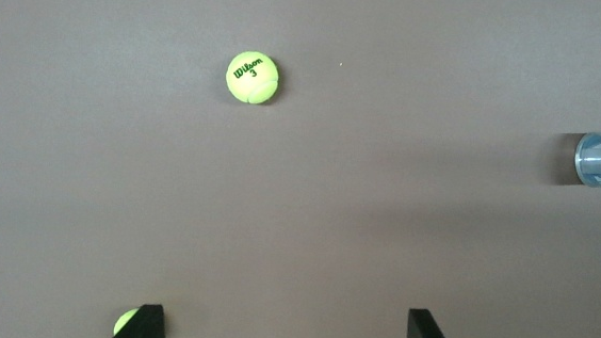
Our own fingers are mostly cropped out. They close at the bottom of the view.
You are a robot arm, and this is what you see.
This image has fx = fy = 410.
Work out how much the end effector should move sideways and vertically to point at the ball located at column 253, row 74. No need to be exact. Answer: 7 cm to the left; 16 cm up
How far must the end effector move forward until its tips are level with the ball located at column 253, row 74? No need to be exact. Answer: 38 cm
